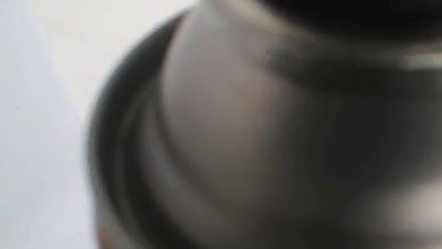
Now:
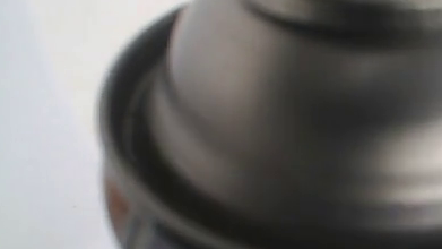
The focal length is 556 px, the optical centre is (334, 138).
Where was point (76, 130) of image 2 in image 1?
[33, 30]
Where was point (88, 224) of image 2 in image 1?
[39, 137]
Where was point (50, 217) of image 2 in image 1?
out of view
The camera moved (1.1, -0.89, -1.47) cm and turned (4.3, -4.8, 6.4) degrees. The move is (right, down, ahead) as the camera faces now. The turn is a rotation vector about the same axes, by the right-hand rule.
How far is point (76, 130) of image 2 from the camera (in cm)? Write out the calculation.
Same point in image 1: (33, 30)
Lens distortion: small
Corrected for the turn = (33, 30) rotated by (-4.3, 4.8, -6.4) degrees = (86, 106)
Disparity in y = 106 − 130 = -24 px
Pixels from centre = 106 − 138 = -32 px
Depth = (focal length × move down − pixels from centre × move ahead) ÷ disparity = (556 × (-0.89) − (-32) × (-1.47)) ÷ (-24) = (-494.84 − 47.04) ÷ (-24) = -541.88 ÷ (-24) = 22.6 cm
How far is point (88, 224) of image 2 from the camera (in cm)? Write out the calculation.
Same point in image 1: (39, 137)
Lens distortion: small
Corrected for the turn = (39, 137) rotated by (-4.3, 4.8, -6.4) degrees = (99, 207)
Disparity in y = 207 − 224 = -17 px
Pixels from centre = 207 − 138 = 69 px
Depth = (focal length × move down − pixels from centre × move ahead) ÷ disparity = (556 × (-0.89) − 69 × (-1.47)) ÷ (-17) = (-494.84 − (-101.43)) ÷ (-17) = -393.41 ÷ (-17) = 23.1 cm
